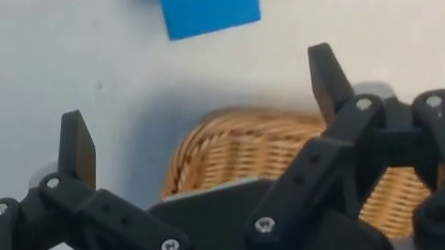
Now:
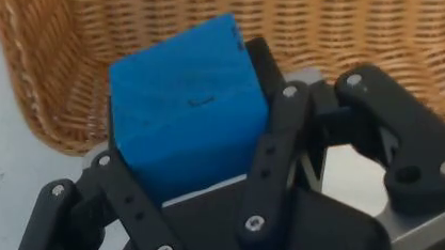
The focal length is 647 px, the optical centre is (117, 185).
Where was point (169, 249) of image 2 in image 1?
moved
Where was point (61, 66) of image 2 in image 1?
out of view
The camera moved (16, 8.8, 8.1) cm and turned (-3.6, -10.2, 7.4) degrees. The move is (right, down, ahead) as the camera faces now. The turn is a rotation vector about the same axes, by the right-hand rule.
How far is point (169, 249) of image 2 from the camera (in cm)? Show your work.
Same point in image 1: it moved, so can't triangulate
Depth by eye ≈ 14.0 cm
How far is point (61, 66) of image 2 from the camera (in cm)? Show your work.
Same point in image 1: out of view, so can't triangulate
Depth by eye ≈ 37.7 cm
